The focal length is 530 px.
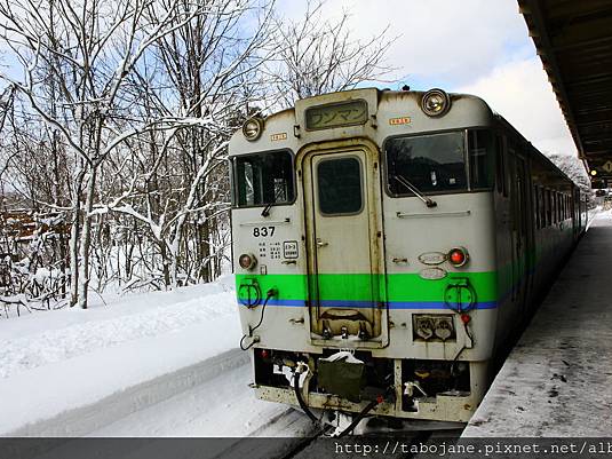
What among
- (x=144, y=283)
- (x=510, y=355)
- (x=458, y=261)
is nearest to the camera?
(x=458, y=261)

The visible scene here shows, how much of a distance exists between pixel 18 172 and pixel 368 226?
36.6ft

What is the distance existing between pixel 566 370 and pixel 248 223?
10.5 feet

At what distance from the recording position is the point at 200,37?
1464 centimetres

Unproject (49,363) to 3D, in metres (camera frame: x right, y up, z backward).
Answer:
(-3.17, -1.66, -6.53)

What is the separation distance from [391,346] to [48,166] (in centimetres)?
1173

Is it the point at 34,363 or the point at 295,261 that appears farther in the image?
the point at 34,363

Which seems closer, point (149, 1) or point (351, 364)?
point (351, 364)

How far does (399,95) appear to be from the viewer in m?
4.65

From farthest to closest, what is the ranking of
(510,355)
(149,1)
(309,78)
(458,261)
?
(309,78) > (149,1) > (510,355) > (458,261)

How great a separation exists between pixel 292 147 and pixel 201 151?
9757mm

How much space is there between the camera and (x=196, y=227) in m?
15.4

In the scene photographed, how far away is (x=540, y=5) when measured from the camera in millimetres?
6154

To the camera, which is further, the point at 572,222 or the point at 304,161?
the point at 572,222

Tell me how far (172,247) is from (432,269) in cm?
968

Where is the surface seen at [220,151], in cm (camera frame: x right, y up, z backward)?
(-209, 189, -1287)

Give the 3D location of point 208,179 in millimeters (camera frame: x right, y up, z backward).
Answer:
(-2964, 1535, -16138)

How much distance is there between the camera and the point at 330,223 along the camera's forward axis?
495cm

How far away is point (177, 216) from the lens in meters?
12.8

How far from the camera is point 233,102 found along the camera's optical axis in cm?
1239

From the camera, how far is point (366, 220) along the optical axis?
4796mm

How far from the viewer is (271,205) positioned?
5.20 m

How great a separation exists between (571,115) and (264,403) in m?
9.37
